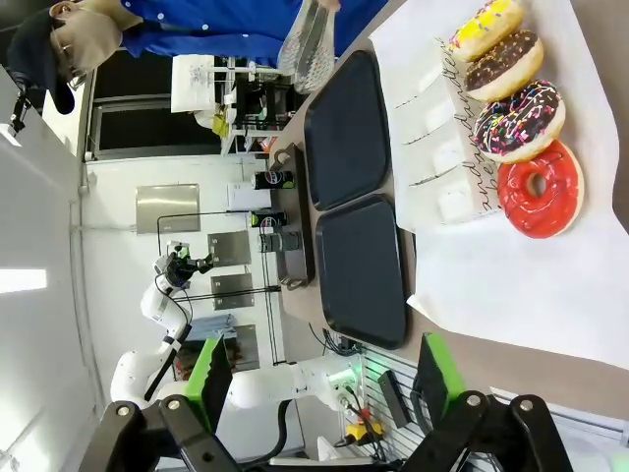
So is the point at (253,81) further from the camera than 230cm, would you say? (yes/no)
yes
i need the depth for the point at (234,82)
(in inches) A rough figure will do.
107in.
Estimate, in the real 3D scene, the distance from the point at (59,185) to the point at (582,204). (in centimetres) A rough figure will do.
My estimate is 430cm.
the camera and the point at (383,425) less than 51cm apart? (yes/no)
no
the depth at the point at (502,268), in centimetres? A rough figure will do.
It's roughly 36cm from the lens.
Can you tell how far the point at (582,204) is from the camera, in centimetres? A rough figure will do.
Approximately 26cm.
